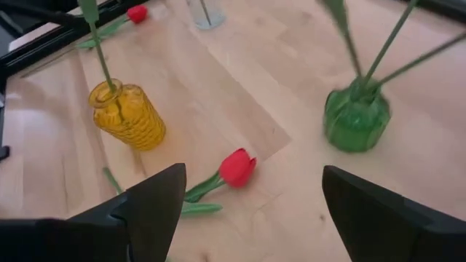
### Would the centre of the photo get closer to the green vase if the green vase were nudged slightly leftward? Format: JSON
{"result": "yes"}

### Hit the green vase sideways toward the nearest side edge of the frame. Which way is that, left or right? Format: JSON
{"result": "right"}

